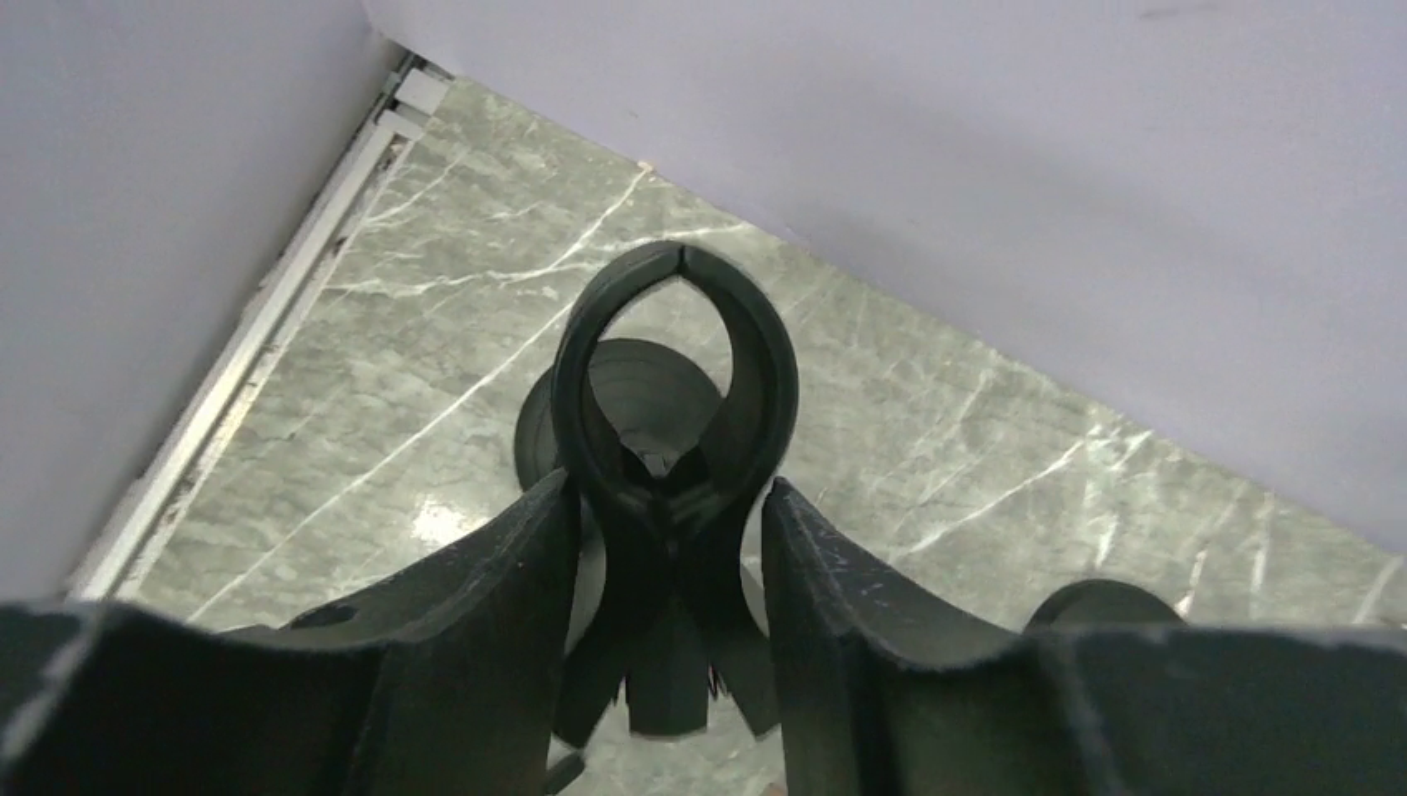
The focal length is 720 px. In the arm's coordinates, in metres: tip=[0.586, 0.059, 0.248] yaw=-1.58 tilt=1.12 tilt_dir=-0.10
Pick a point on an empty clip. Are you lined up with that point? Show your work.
Empty clip: at (767, 357)
Where the gripper would land if lowered vertically: (672, 486)
Gap right in the image ≈ 0.012 m
Gap up in the image ≈ 0.020 m
Image right, in the arm's axes = (cos(yaw), sin(yaw)) = (cos(-1.58), sin(-1.58)) = (-0.009, -1.000)
Image up, in the arm's axes = (-sin(yaw), cos(yaw)) = (1.000, -0.009)
Move = gap right × image right + gap up × image up = 0.012 × (-0.009, -1.000) + 0.020 × (1.000, -0.009) = (0.020, -0.012) m
Goal = tip + move = (0.586, 0.059) + (0.020, -0.012) = (0.606, 0.047) m
Length of the move = √(0.020² + (-0.012)²) = 0.023 m
Lined up (within 0.02 m)? 0.023 ≥ 0.02, so no
